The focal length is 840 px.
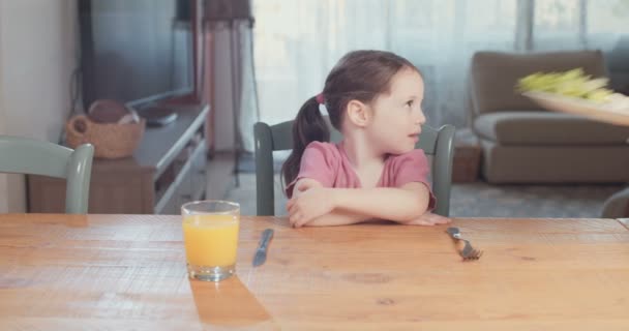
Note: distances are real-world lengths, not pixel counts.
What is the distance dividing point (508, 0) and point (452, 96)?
0.73 metres

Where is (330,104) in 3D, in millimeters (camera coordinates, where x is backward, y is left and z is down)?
(-1542, -30, -112)

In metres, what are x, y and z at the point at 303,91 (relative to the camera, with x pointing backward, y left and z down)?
(-5.61, 0.07, -0.50)

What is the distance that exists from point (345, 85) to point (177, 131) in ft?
6.69

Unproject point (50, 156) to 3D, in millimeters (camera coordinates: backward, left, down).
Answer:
(-1587, 501, -17)

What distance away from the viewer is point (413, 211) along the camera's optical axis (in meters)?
1.41

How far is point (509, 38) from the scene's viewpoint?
18.4ft

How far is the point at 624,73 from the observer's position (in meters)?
5.54

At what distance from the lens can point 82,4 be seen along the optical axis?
3143 mm

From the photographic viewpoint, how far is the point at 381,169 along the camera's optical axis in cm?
154

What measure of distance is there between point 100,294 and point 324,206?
43cm

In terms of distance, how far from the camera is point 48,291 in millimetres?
1055

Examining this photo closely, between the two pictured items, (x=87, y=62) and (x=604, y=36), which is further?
(x=604, y=36)

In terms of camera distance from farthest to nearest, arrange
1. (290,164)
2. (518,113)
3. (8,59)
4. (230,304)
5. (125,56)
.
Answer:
(518,113) → (125,56) → (8,59) → (290,164) → (230,304)

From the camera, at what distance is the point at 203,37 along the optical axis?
17.9 feet

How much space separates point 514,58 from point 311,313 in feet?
15.0

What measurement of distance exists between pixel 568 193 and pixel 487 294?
12.4 feet

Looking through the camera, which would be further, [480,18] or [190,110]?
[480,18]

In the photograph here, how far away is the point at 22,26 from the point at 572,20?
12.7 ft

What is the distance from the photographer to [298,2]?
5.49 meters

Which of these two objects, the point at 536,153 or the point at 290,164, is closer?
the point at 290,164

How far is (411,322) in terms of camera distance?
950 millimetres

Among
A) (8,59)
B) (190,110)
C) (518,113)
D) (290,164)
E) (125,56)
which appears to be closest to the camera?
(290,164)
